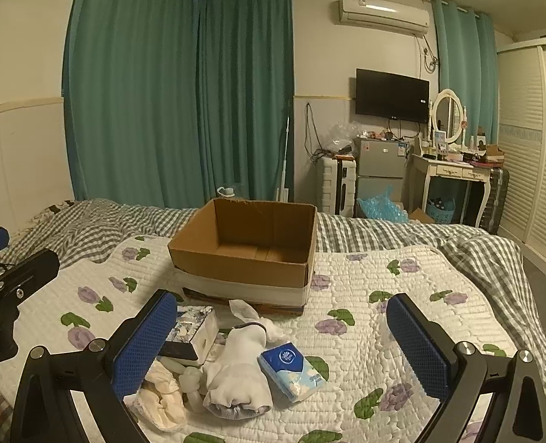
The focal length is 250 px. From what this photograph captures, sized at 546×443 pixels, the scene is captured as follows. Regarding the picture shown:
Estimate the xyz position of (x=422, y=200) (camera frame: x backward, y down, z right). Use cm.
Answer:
(-183.2, -17.3, 124.7)

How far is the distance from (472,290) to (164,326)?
1.475ft

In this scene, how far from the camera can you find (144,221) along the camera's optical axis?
696 millimetres

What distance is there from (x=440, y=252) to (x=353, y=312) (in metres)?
0.268

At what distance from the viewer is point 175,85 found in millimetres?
1717

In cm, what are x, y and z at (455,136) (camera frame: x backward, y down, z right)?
(-183.3, -81.4, 172.9)

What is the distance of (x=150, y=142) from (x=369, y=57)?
1959mm

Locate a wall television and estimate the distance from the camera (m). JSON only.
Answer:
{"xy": [391, 94], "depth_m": 1.839}

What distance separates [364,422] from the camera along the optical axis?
0.195 meters

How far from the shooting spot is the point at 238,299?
0.380 meters

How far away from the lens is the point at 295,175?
2.313m

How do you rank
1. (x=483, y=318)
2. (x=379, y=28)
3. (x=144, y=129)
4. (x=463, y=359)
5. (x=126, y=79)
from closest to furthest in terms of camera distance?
(x=463, y=359)
(x=483, y=318)
(x=126, y=79)
(x=144, y=129)
(x=379, y=28)

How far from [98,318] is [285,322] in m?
0.300

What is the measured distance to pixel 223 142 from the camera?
7.562 feet

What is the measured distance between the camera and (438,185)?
1985mm

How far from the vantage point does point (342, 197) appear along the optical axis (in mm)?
1913

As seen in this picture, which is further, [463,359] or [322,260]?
[322,260]

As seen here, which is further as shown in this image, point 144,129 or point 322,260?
point 144,129
